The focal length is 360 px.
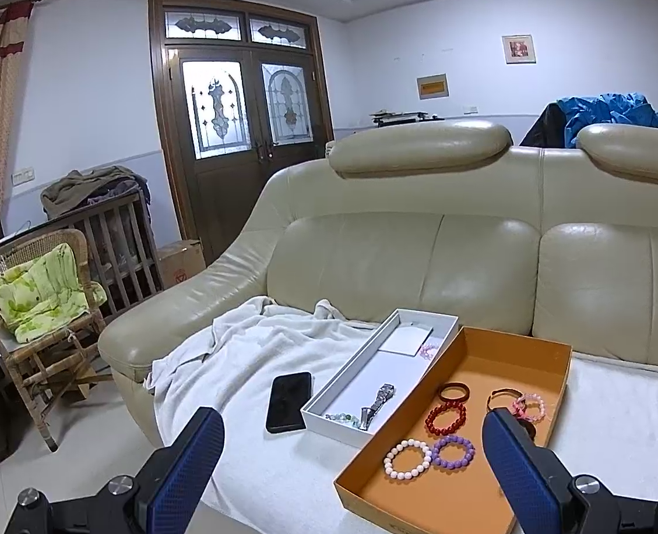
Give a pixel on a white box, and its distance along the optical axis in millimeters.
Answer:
(345, 375), 592 millimeters

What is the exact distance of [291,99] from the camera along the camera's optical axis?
12.374 feet

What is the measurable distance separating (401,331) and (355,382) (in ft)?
0.582

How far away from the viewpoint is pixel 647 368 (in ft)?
1.451

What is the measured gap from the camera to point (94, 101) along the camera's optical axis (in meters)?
2.101

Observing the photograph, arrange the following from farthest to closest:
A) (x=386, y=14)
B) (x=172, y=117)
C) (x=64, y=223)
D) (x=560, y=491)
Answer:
1. (x=386, y=14)
2. (x=172, y=117)
3. (x=64, y=223)
4. (x=560, y=491)

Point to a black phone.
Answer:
(287,401)

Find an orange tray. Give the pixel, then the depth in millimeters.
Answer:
[459, 502], 334 millimeters

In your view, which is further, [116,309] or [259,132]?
[259,132]

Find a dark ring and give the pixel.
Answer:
(454, 393)

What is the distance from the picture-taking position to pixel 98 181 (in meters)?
1.847

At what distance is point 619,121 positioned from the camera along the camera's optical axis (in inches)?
29.60

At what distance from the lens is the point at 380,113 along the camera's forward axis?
4.236 meters

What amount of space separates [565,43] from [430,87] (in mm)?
1781

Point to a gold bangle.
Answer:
(505,396)

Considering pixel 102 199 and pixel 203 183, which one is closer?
pixel 102 199

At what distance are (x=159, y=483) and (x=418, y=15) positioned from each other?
5.014m

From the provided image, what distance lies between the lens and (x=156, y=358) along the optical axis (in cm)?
77.6

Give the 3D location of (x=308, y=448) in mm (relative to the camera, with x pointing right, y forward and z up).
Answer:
(-34, 482, -266)

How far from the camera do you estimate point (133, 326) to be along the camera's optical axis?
2.760ft

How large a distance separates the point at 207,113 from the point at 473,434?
3327 millimetres

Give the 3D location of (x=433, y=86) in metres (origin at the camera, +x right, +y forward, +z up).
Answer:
(1.231, 3.879, 2.259)

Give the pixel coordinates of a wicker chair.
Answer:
[37, 322]
